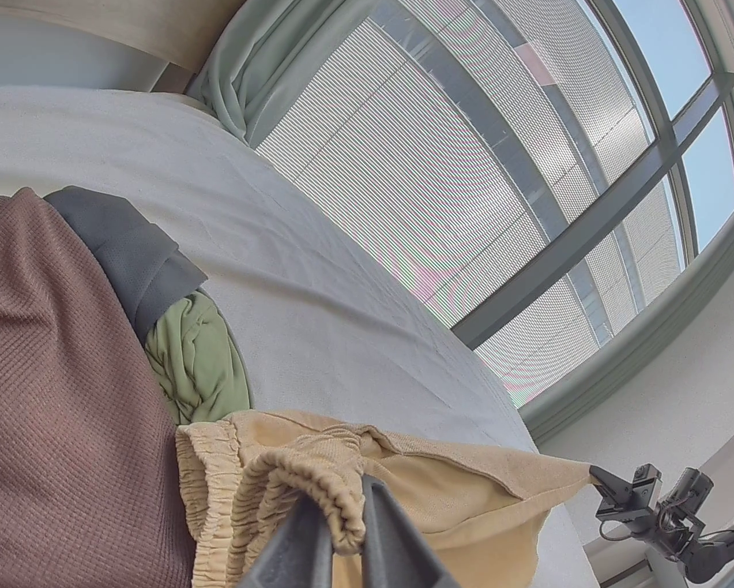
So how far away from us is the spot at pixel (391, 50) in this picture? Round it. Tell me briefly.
It's roughly 36 in from the lens.
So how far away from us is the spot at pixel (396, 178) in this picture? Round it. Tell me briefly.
It's roughly 46 in from the lens.
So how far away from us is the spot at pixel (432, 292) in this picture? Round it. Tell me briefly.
It's roughly 57 in from the lens.
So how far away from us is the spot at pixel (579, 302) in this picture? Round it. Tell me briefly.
It's roughly 58 in from the lens.
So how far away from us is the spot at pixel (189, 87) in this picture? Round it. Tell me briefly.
It's roughly 30 in from the lens.
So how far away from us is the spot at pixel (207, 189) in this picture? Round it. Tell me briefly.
It's roughly 18 in from the lens.
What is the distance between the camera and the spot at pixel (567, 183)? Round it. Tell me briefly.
Estimated at 49 in.
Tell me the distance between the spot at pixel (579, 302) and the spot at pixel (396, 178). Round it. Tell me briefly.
Approximately 47 in.
